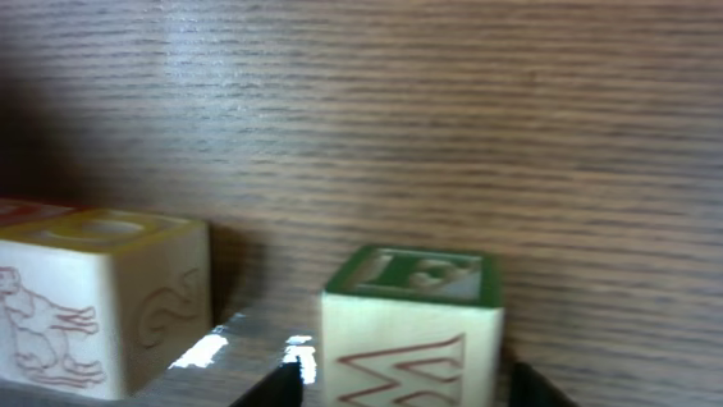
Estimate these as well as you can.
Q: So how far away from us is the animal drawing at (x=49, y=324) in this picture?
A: about 7.7 cm
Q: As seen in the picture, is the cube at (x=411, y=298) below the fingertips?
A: no
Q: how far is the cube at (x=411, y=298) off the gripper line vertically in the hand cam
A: up: 3.3 cm
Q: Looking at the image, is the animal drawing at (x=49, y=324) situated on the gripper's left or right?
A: left
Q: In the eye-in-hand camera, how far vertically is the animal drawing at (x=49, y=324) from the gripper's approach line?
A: up: 2.3 cm
